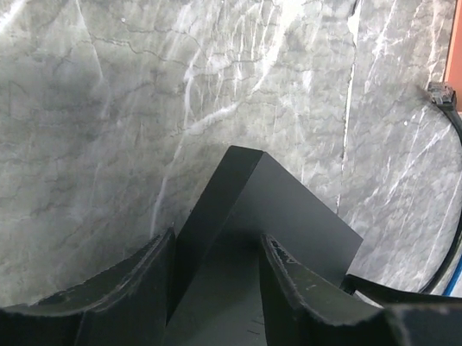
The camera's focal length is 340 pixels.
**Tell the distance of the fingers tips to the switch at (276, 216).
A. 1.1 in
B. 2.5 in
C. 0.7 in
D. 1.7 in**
A.

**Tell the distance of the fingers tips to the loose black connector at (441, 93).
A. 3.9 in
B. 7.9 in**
B.

